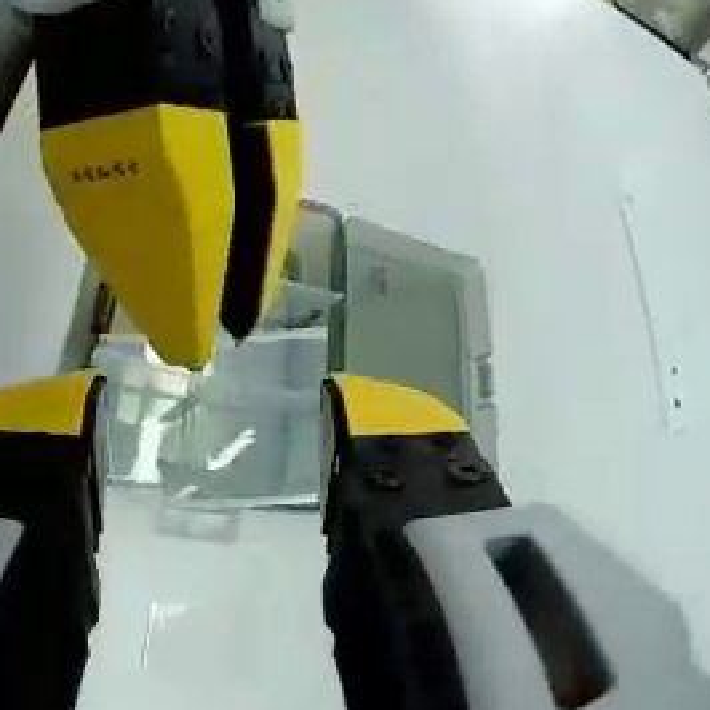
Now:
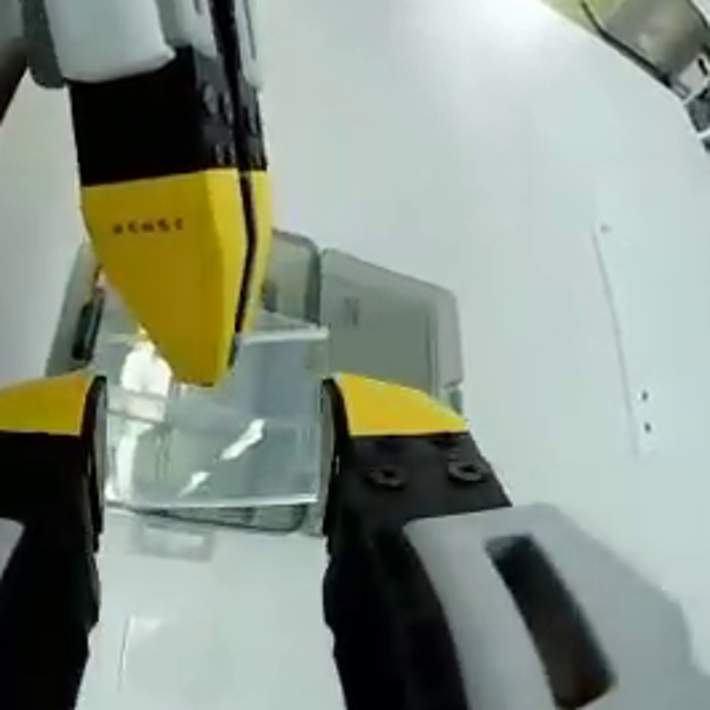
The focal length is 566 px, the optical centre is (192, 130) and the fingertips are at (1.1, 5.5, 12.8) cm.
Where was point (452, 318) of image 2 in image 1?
[479, 289]
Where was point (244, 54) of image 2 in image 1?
out of view
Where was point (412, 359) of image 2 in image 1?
[440, 331]
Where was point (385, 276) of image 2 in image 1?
[411, 245]
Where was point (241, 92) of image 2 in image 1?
[254, 33]
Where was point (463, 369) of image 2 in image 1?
[492, 342]
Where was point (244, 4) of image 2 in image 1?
out of view
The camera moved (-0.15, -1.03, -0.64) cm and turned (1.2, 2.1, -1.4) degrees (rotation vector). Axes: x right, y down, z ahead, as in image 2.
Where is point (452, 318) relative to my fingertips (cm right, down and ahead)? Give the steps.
Match in image 1: (479, 289)
Lens distortion: too large to triangulate
Estimated depth ~ 33.1 cm
Right of the camera ~ 17.2 cm
Down from the camera ~ 12.5 cm
From the fingertips = (right, down, depth) - fingertips = (17.2, 12.5, 33.1) - (1.1, 5.5, 12.8) = (16.1, 7.0, 20.3) cm
Would closing now pinch that exact spot? no
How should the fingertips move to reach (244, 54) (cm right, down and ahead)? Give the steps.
Match in image 1: out of view, so can't triangulate
Estimated depth ~ 14.6 cm
Right of the camera = (x - centre x) * depth / focal length = (244 - 192) * 14.6 / 566 = 1.3 cm
Down from the camera = (y - centre y) * depth / focal length = (54 - 130) * 14.6 / 566 = -2.0 cm
From the fingertips = (right, down, depth) - fingertips = (1.3, -2.0, 14.6) - (1.1, 5.5, 12.8) = (0.2, -7.5, 1.8) cm
Would closing now pinch that exact spot? no
